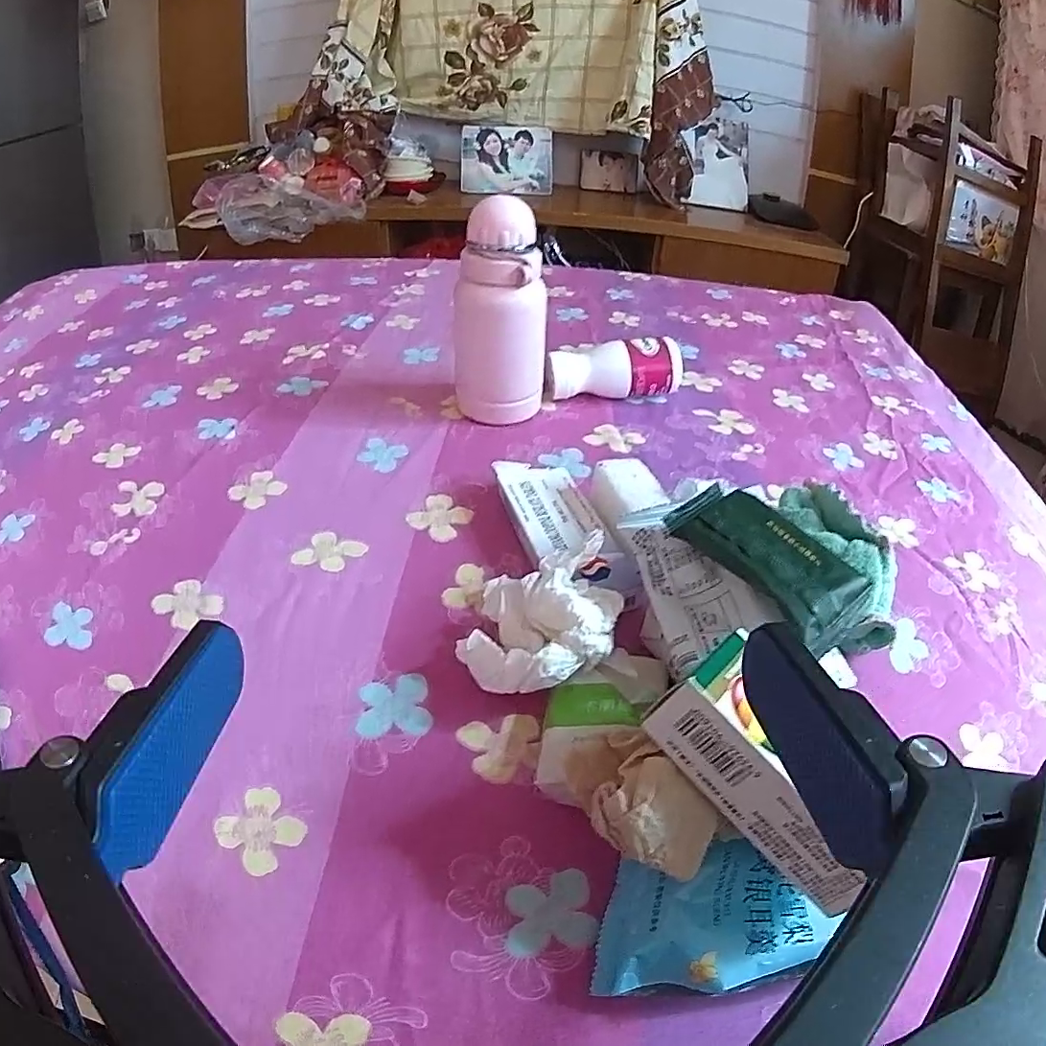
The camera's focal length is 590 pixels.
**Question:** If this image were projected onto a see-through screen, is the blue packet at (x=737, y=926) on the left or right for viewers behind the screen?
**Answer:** left

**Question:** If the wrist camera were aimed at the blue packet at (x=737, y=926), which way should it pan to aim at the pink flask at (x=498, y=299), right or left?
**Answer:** left

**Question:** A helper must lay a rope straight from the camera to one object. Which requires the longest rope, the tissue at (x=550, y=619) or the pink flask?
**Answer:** the pink flask

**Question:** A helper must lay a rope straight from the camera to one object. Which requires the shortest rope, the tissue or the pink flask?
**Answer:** the tissue

